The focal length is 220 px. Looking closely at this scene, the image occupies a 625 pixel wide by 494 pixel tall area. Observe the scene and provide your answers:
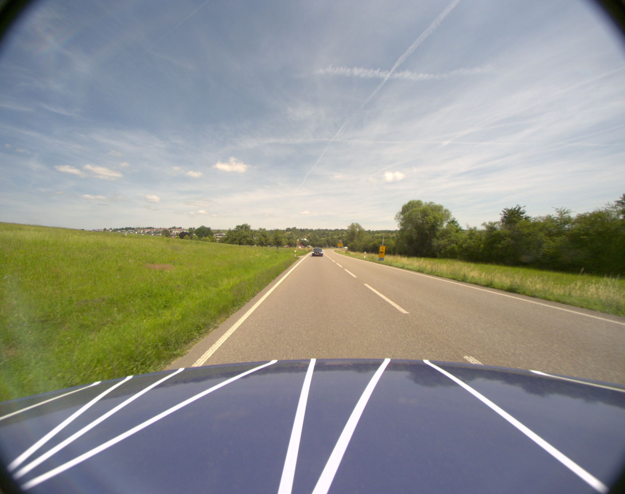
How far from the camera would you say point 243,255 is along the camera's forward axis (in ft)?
70.0

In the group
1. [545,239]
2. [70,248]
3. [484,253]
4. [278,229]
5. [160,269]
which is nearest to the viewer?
[160,269]

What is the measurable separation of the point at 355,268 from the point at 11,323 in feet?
49.3

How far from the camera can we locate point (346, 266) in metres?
17.7

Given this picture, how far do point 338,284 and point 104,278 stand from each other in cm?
853

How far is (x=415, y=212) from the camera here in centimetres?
5129

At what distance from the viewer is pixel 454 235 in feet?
160

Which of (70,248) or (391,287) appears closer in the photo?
(391,287)

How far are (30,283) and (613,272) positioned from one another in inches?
1647

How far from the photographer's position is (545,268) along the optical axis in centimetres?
2778

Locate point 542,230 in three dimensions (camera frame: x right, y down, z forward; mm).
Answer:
(30573, -2493, 29316)

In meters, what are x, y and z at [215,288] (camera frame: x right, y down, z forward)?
(-4.21, 1.66, 9.43)

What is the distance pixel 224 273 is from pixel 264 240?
53.7 m

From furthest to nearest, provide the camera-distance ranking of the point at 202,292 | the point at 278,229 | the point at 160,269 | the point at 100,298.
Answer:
the point at 278,229 > the point at 160,269 > the point at 202,292 > the point at 100,298

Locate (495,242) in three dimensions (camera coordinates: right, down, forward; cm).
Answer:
(2935, -119, 3547)

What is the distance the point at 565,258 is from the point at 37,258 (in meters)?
43.0

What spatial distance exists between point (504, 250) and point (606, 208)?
10.9m

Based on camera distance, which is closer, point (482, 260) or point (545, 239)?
point (545, 239)

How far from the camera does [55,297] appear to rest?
5644mm

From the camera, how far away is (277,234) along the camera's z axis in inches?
2563

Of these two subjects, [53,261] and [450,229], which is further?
[450,229]

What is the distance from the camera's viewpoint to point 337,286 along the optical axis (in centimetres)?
911

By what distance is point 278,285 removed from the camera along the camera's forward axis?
956 cm
